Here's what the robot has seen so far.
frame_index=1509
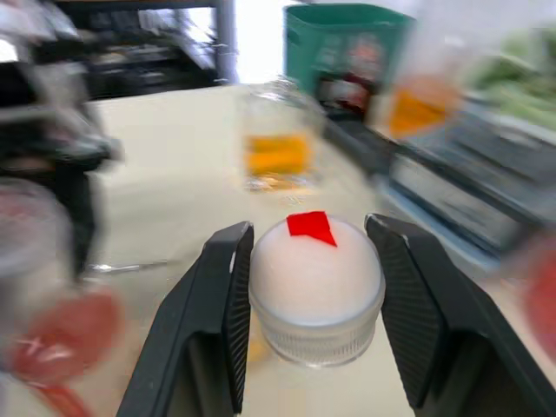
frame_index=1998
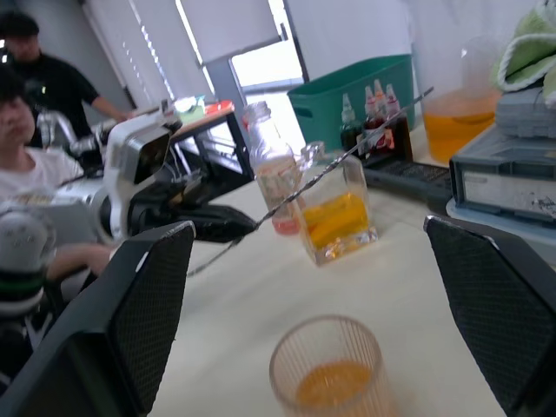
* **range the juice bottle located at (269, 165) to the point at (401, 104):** 37 cm.
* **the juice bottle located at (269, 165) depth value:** 48 cm.
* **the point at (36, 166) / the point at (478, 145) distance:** 123 cm.
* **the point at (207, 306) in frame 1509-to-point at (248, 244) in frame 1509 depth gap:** 3 cm.
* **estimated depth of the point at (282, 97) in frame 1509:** 41 cm.
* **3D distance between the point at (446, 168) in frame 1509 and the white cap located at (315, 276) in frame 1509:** 33 cm.
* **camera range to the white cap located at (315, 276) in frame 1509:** 8 cm.
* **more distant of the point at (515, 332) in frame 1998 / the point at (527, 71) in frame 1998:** The point at (527, 71) in frame 1998.
